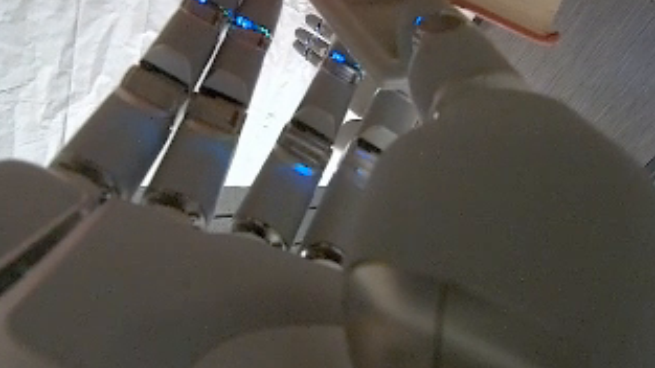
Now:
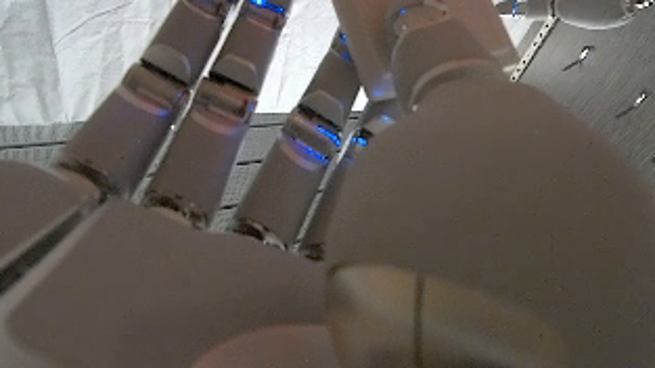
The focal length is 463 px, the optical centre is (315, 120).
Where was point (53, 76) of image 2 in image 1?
out of view
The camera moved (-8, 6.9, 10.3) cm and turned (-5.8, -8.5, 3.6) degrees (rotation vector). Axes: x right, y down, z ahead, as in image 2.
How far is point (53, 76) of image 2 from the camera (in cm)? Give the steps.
Match in image 1: out of view, so can't triangulate
Estimated depth ≈ 83.4 cm
